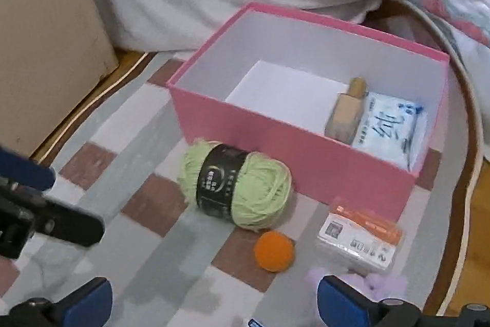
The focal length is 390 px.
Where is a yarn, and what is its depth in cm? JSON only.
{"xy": [262, 194], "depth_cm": 36.2}
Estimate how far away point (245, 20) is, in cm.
48.9
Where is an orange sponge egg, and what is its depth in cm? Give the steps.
Location: (273, 247)
Edges: (256, 242), (293, 261)
Apparent size = √((293 − 256)² + (261 − 242)²) = 42 px
True size ≈ 4.0 cm
Distance = focal length × true size / apparent size = 390 × 4.0 / 42 = 37.1 cm
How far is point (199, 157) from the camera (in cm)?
38.7
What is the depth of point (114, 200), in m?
0.459
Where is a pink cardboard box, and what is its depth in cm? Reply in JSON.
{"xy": [262, 87], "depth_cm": 53.7}
